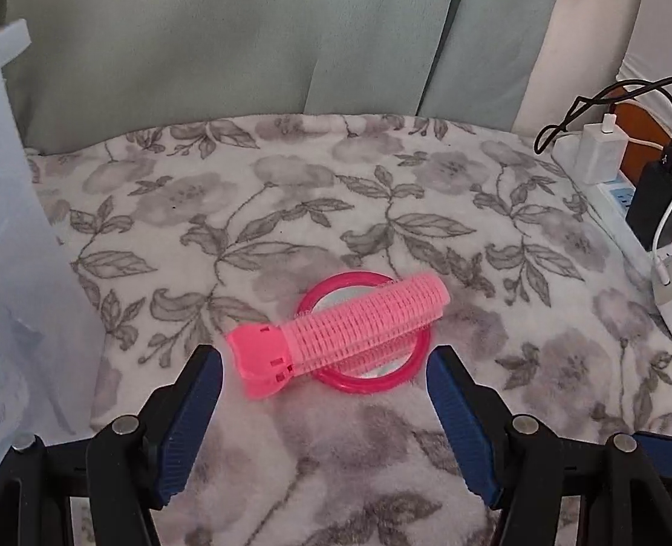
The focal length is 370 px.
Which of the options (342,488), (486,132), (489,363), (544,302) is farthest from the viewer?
(486,132)

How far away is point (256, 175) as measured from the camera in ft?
0.90

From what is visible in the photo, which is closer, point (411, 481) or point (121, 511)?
point (121, 511)

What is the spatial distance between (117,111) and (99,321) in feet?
0.69

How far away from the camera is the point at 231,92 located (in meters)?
0.29

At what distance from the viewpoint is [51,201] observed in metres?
0.24

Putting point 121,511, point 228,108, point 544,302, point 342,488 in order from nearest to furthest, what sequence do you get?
point 121,511 → point 342,488 → point 544,302 → point 228,108

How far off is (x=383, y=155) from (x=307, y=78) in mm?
94

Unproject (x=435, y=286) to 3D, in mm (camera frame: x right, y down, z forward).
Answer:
(48, 7, 177)

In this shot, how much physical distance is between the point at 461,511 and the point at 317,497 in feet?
0.21

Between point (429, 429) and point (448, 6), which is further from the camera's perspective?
point (448, 6)

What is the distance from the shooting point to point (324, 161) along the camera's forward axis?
29.2 centimetres

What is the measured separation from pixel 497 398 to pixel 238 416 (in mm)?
118

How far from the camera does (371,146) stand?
312 millimetres

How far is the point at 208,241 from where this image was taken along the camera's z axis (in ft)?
0.75

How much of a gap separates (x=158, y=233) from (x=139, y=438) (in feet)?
0.62

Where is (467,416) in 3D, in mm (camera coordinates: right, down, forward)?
(33, 36, 83)

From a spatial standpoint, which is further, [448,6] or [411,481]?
[448,6]

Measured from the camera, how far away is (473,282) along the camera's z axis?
0.22m

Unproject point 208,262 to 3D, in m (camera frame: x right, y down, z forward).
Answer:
(-0.077, -0.006, 0.217)

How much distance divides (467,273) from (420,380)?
0.268 ft

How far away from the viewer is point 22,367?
97mm

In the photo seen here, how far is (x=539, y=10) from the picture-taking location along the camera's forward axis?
0.25 meters
